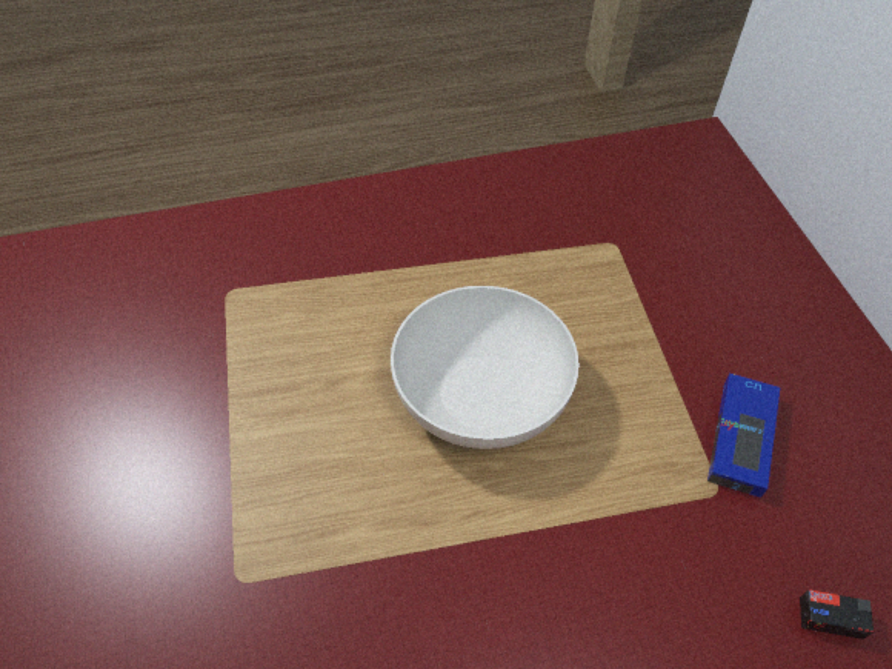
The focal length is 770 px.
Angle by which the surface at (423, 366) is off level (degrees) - 37 deg
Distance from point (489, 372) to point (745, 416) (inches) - 12.6in
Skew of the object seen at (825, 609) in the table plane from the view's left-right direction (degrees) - 12 deg
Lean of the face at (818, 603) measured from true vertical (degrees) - 89 deg
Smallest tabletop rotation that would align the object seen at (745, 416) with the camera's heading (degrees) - 19 deg
